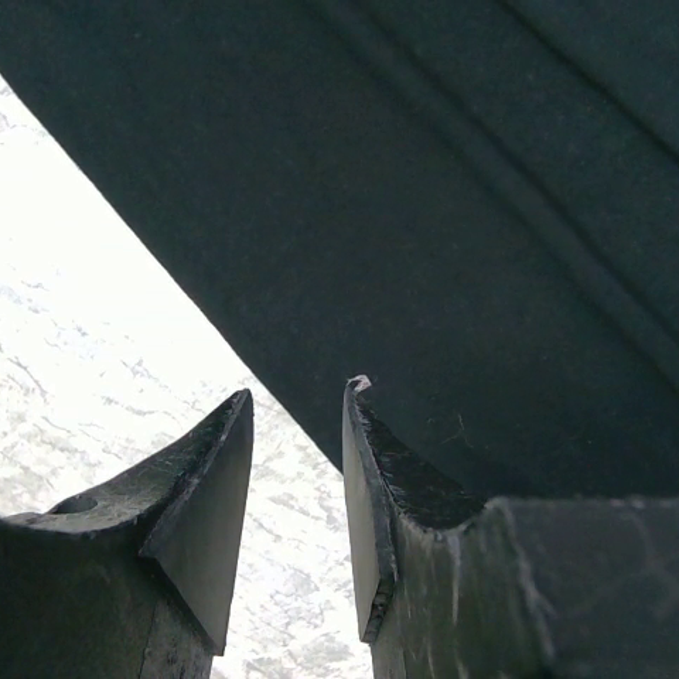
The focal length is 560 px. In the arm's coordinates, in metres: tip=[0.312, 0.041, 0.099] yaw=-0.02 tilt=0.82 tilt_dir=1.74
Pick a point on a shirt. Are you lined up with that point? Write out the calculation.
Shirt: pixel (488, 212)
Where the gripper would land if lowered vertically: (346, 365)
Offset right in the picture ≈ 0.057 m
Offset up in the picture ≈ 0.061 m
Picture right, in the arm's axes = (cos(yaw), sin(yaw)) = (cos(-0.02), sin(-0.02)) = (1.000, -0.020)
Picture up, in the arm's axes = (-sin(yaw), cos(yaw)) = (0.020, 1.000)
Move = offset right · picture right + offset up · picture up = 0.057 · (1.000, -0.020) + 0.061 · (0.020, 1.000) = (0.058, 0.060) m
Goal = tip + move = (0.312, 0.041) + (0.058, 0.060) = (0.370, 0.101) m
Length of the move = √(0.058² + 0.060²) = 0.083 m
Lined up (within 0.02 m)? 0.083 ≥ 0.02, so no
